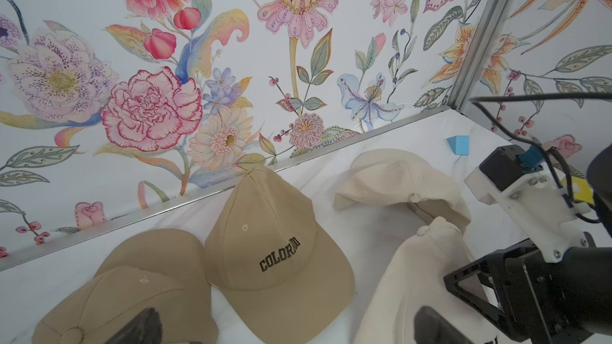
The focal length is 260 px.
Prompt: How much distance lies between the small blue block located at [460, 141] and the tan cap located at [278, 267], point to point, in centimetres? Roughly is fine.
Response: 48

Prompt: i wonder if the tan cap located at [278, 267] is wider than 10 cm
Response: yes

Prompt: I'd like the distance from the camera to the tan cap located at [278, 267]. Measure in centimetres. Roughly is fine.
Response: 35

